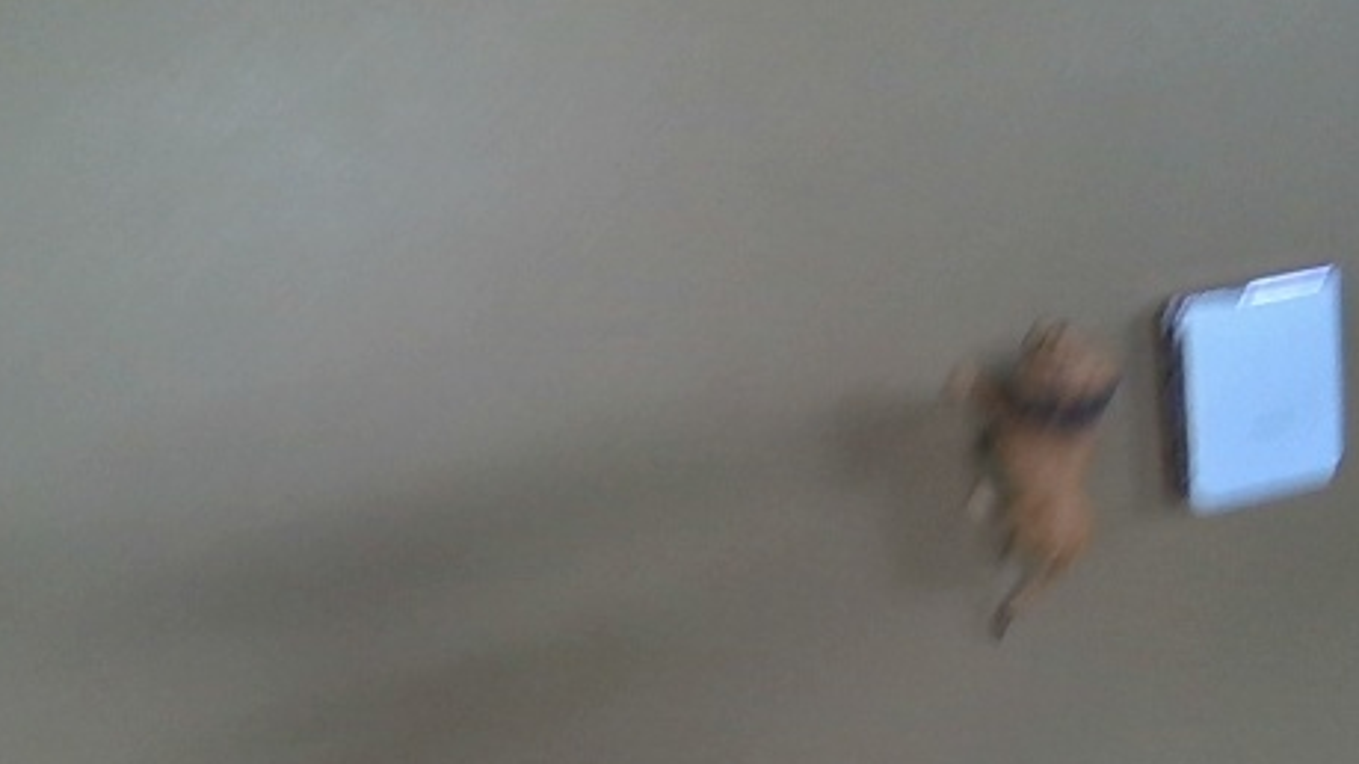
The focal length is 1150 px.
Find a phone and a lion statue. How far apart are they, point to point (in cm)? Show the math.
Phone: at (1259, 389), depth ≈ 46.1 cm
Lion statue: at (1040, 466), depth ≈ 46.5 cm
Gap across the image ≈ 9.3 cm
Depth gap = 46.5 - 46.1 = 0.4 cm
Straight-line distance = √(gap across the image² + depth gap²) = √(9.3² + 0.4²) = 9.3 cm
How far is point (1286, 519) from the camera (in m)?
0.494
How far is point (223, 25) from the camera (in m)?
0.381
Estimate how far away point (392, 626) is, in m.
0.432
